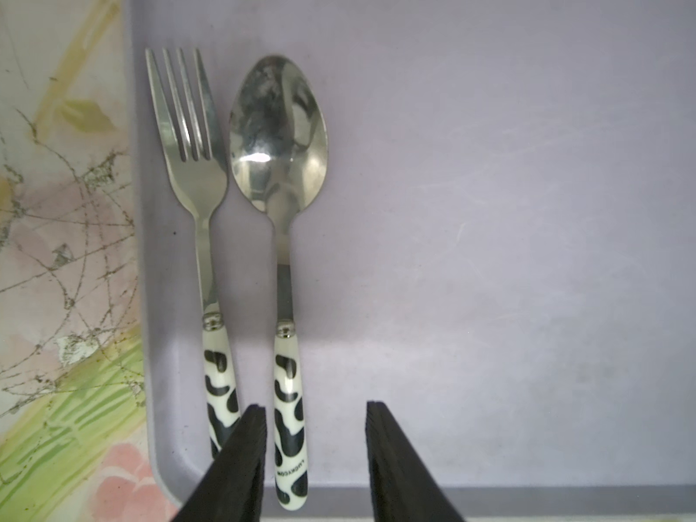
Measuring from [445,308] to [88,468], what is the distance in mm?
197

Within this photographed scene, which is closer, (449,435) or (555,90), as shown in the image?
(555,90)

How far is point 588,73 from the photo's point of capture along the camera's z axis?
5.28 inches

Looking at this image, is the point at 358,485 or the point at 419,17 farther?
the point at 358,485

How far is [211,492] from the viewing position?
0.060m

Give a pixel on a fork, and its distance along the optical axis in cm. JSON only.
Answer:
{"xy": [193, 149], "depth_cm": 11.1}

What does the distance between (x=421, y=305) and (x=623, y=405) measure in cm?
12.7

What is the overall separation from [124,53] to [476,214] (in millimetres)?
160

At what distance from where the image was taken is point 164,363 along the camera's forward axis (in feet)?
0.419

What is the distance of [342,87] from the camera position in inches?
4.70

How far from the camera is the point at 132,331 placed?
0.129 meters

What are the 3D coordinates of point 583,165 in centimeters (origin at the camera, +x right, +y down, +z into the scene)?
(10.4, -4.0, 14.2)

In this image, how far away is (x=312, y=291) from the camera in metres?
0.136

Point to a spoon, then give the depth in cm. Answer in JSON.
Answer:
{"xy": [279, 140], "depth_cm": 11.0}

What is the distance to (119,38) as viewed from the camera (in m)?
0.104

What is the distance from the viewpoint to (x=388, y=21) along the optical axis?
0.117m

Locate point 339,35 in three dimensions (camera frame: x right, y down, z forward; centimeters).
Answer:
(-0.4, -8.4, 11.5)

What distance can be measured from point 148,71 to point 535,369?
21.8 cm

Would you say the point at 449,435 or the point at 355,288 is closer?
the point at 355,288

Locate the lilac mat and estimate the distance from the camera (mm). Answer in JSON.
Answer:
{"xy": [537, 226], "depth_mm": 145}
